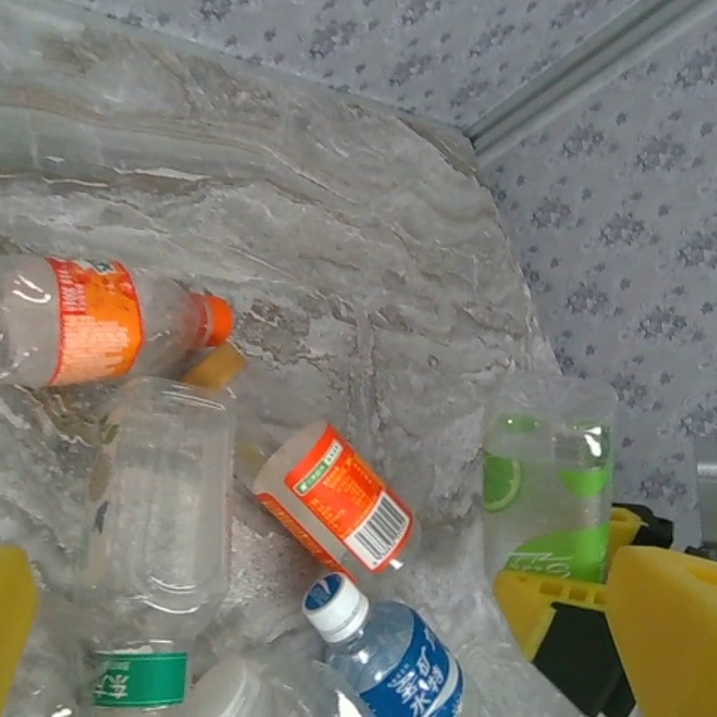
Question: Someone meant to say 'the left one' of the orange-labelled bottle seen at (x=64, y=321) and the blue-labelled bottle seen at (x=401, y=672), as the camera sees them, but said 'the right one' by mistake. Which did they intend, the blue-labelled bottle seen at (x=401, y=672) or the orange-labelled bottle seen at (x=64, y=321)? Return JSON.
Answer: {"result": "the orange-labelled bottle"}

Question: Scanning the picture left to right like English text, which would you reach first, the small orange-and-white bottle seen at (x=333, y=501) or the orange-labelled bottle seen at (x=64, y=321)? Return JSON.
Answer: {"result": "the orange-labelled bottle"}

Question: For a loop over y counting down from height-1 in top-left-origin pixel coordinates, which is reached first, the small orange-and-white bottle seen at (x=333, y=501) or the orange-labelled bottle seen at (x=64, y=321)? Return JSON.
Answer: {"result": "the small orange-and-white bottle"}

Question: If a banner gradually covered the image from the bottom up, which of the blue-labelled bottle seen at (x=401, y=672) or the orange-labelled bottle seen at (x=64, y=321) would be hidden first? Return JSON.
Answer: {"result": "the blue-labelled bottle"}

